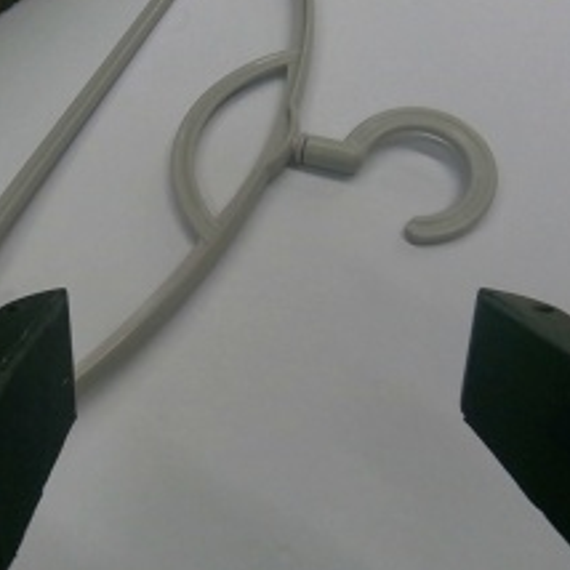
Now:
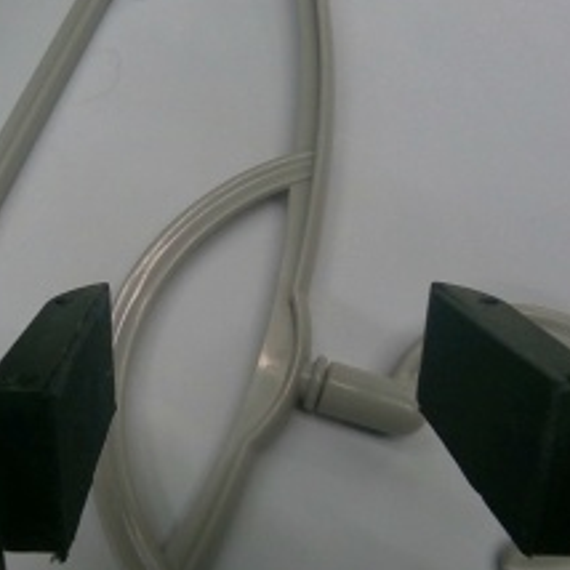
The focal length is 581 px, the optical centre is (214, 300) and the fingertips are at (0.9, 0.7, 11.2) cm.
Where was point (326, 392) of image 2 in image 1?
[308, 147]
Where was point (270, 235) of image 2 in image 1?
[277, 92]
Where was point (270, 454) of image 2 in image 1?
[274, 186]
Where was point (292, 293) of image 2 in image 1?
[289, 106]
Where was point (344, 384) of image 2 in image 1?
[318, 142]
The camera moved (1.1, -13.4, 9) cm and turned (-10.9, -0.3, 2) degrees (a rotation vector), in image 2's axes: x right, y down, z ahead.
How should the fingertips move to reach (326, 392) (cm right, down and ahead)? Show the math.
Same point in image 1: (308, 147)
Lens distortion: small
Corrected for the turn = (308, 147) rotated by (10.9, 0.3, -2) degrees = (310, 17)
Shift in y = 17 − 392 = -375 px
Pixels from centre = 17 − 300 = -283 px
Depth = (focal length × move down − pixels from centre × move ahead) ÷ shift = (581 × (-13.4) − (-283) × 9) ÷ (-375) = (-7785.4 − (-2547)) ÷ (-375) = -5238.4 ÷ (-375) = 14.0 cm
Right of the camera = (x − centre x) × depth ÷ focal length = (326 − 214) × 14.0 ÷ 581 = 2.7 cm
Down from the camera = (y − centre y) × depth ÷ focal length = (392 − 300) × 14.0 ÷ 581 = 2.2 cm
Offset = (right, down, depth) − fingertips = (2.7, 2.2, 14.0) − (0.9, 0.7, 11.2) = (1.8, 1.5, 2.8) cm
Is that point where the fingertips would close? no
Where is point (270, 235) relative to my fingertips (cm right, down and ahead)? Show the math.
Same point in image 1: (277, 92)
Lens distortion: small
Corrected for the turn = (277, 92) rotated by (10.9, 0.3, -2) degrees = (276, -46)
Shift in y = -46 − 235 = -281 px
Pixels from centre = -46 − 300 = -346 px
Depth = (focal length × move down − pixels from centre × move ahead) ÷ shift = (581 × (-13.4) − (-346) × 9) ÷ (-281) = (-7785.4 − (-3114)) ÷ (-281) = -4671.4 ÷ (-281) = 16.6 cm
Right of the camera = (x − centre x) × depth ÷ focal length = (270 − 214) × 16.6 ÷ 581 = 1.6 cm
Down from the camera = (y − centre y) × depth ÷ focal length = (235 − 300) × 16.6 ÷ 581 = -1.9 cm
Offset = (right, down, depth) − fingertips = (1.6, -1.9, 16.6) − (0.9, 0.7, 11.2) = (0.7, -2.6, 5.4) cm
Is that point where the fingertips would close? no
